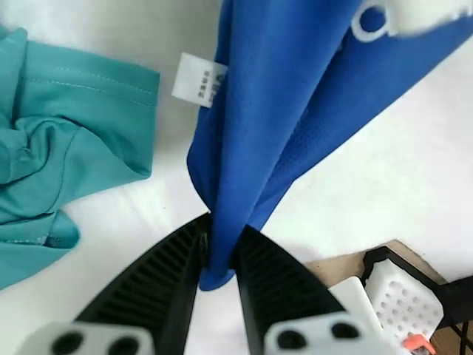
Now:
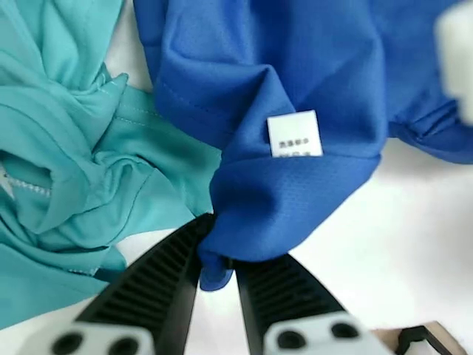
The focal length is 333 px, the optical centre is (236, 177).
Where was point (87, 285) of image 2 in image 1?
[40, 254]
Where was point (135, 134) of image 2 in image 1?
[54, 94]
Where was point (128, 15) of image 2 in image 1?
out of view
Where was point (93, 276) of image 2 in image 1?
[43, 244]
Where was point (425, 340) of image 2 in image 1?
[387, 259]
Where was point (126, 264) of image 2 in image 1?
[80, 229]
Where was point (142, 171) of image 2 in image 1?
[66, 131]
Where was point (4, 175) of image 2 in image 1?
out of view
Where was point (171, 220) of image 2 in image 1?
[111, 179]
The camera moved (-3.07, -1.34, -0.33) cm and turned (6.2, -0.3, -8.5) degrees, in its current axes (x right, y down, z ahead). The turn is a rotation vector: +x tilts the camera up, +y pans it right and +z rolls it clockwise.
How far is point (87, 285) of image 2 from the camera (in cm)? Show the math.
Same point in image 1: (40, 254)
Lens distortion: small
With the camera's turn undone = (40, 254) rotated by (-6.2, 0.3, 8.5) degrees = (25, 262)
Shift in x = 25 - 87 = -62 px
Pixels from centre = 25 - 236 = -211 px
Depth = (focal length * move right - pixels from centre * move ahead) / shift = (333 * (-3.07) - (-211) * (-0.33)) / (-62) = (-1022.31 - 69.63) / (-62) = -1091.94 / (-62) = 17.6 cm
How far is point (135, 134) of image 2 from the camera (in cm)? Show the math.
Same point in image 1: (54, 94)
Lens distortion: small
With the camera's turn undone = (54, 94) rotated by (-6.2, 0.3, 8.5) degrees = (72, 107)
Shift in x = 72 - 135 = -63 px
Pixels from centre = 72 - 236 = -164 px
Depth = (focal length * move right - pixels from centre * move ahead) / shift = (333 * (-3.07) - (-164) * (-0.33)) / (-63) = (-1022.31 - 54.12) / (-63) = -1076.43 / (-63) = 17.1 cm
